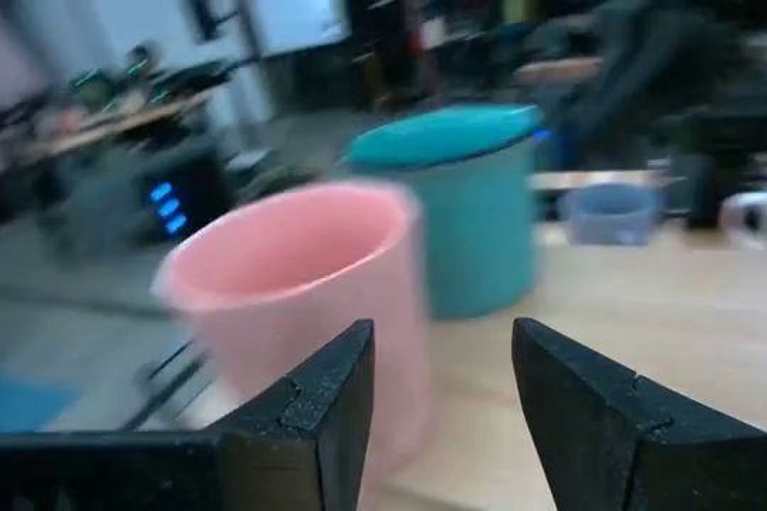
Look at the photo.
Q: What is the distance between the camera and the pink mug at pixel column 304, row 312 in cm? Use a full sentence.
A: Relative to the camera, the pink mug at pixel column 304, row 312 sits at a depth of 14.4 centimeters.
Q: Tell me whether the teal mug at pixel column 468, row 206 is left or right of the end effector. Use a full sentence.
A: Relative to the end effector, the teal mug at pixel column 468, row 206 falls on the right.
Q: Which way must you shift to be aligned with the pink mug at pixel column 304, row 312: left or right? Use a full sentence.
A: For alignment with the pink mug at pixel column 304, row 312, the direction of travel is left.
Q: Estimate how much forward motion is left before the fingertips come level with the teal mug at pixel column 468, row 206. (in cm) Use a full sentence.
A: Looking down the gripper's axis, the fingertips are behind the teal mug at pixel column 468, row 206 by 14.7 centimeters.
